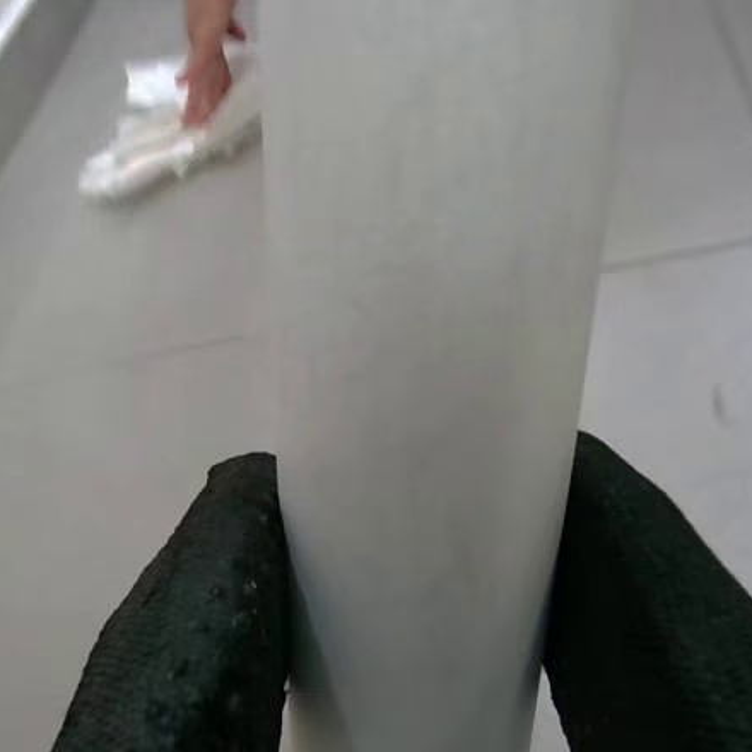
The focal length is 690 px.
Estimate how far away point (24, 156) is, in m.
0.819
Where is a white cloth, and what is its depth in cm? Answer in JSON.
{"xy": [156, 147], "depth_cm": 76.7}
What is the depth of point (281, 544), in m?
0.074
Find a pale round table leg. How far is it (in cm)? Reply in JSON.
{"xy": [438, 257], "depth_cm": 5.9}
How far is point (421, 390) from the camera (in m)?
0.061
